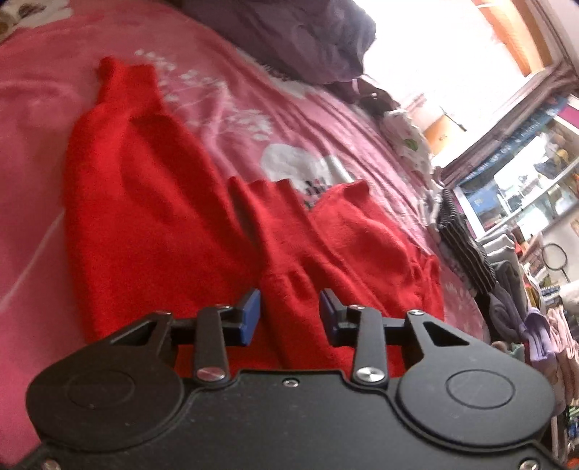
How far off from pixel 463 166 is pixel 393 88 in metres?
1.59

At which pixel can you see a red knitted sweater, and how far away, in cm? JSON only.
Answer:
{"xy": [152, 217], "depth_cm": 14.9}

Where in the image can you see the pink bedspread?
(33,152)

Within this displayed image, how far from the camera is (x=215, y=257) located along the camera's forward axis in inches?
6.51

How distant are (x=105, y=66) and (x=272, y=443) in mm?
287

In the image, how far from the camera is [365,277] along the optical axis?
25.6 cm

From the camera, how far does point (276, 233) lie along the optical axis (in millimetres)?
195

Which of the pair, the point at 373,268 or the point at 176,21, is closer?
the point at 373,268

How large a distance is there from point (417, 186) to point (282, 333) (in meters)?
0.64

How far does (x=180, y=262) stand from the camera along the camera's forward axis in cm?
14.8

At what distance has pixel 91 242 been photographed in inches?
4.48

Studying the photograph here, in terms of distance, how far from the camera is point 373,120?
0.81 m

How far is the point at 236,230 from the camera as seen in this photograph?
0.595 feet

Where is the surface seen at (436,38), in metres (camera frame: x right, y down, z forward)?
(1.773, -2.369, 2.274)

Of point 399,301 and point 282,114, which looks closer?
point 399,301

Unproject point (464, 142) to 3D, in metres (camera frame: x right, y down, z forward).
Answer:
(1.497, -0.778, 1.890)

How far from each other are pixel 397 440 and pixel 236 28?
600 mm

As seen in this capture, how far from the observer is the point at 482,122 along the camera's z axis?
1.76 metres

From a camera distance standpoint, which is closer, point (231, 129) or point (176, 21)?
point (231, 129)
